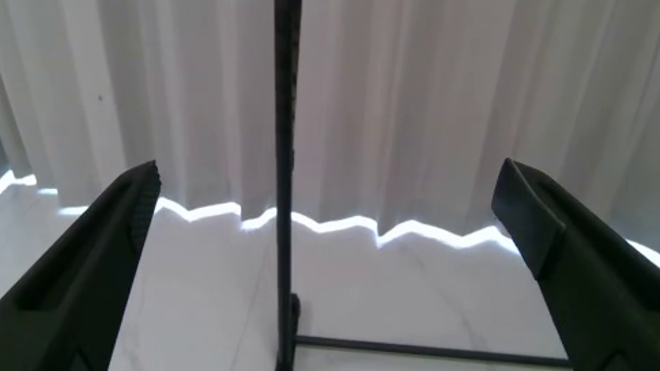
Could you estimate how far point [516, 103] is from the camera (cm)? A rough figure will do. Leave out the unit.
115
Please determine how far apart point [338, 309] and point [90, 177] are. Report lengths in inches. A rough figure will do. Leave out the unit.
33
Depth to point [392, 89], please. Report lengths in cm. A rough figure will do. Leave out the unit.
112
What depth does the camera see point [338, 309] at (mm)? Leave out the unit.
1074
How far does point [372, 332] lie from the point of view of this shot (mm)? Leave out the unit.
1030
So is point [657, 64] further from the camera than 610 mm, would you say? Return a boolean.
True
